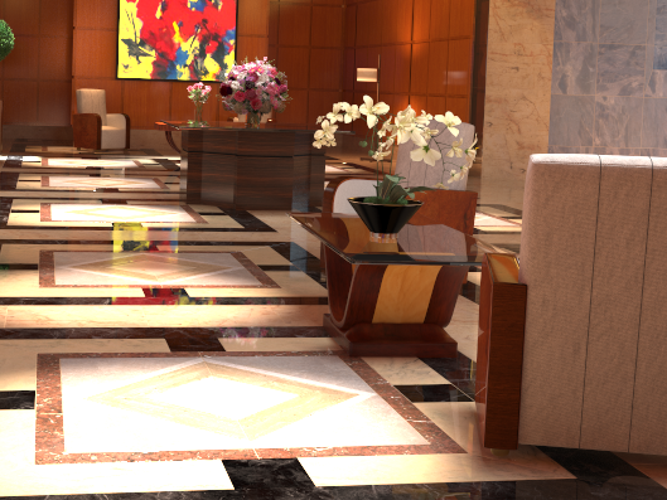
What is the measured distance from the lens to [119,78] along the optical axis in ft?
58.7

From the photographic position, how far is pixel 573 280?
11.2 feet

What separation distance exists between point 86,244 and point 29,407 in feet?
12.5

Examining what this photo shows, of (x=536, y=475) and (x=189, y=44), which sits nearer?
(x=536, y=475)

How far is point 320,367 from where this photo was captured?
4612 mm

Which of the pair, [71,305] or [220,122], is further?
[220,122]

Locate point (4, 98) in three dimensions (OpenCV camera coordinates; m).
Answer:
(-5.93, -2.71, 19.62)

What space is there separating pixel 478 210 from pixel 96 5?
9315 millimetres

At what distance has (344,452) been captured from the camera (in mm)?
3572

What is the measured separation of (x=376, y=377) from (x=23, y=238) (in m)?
4.01

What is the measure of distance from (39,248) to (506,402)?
4.53m

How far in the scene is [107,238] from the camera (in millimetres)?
7899

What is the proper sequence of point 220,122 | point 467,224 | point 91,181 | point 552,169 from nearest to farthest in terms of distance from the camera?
point 552,169 < point 467,224 < point 220,122 < point 91,181

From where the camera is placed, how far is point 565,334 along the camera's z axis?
3.47 m

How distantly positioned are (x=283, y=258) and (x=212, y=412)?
138 inches

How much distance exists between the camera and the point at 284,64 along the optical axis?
20.8m

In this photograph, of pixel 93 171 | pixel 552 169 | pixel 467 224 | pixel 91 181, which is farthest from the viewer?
pixel 93 171

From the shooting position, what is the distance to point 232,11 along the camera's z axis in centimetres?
1819

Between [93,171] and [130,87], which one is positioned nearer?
[93,171]

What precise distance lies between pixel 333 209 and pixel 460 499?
11.7 ft

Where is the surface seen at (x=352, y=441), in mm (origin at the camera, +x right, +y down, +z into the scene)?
(57, 614, 3687)

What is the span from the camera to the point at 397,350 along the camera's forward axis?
15.9 feet

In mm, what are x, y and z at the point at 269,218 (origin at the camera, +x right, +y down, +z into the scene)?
(-549, -269, 9511)
